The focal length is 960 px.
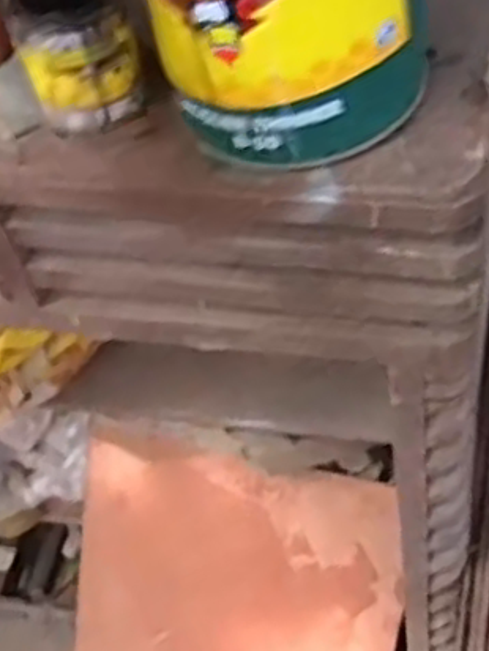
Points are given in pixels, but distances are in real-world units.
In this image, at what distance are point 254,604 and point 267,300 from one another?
22.90 inches

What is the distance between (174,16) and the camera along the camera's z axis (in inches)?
20.66

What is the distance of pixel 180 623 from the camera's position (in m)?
1.165

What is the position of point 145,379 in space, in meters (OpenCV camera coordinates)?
(-0.097, 0.055, 0.969)

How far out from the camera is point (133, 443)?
111.9 centimetres

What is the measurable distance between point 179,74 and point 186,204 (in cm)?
8.9

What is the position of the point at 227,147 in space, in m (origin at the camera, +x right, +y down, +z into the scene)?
(-0.009, -0.103, 0.582)

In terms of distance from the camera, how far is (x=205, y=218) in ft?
2.057

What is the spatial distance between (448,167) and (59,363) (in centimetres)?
48.4

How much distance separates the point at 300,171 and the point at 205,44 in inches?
3.63

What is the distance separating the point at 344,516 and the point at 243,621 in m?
0.201

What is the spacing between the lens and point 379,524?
104.9 cm

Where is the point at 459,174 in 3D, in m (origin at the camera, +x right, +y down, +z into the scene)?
(0.126, -0.087, 0.563)

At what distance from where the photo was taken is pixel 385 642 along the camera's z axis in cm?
107.5

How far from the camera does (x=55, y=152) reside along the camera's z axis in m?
0.631

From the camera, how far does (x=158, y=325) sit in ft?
2.346

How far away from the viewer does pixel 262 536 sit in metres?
1.112

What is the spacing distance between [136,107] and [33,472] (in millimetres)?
640
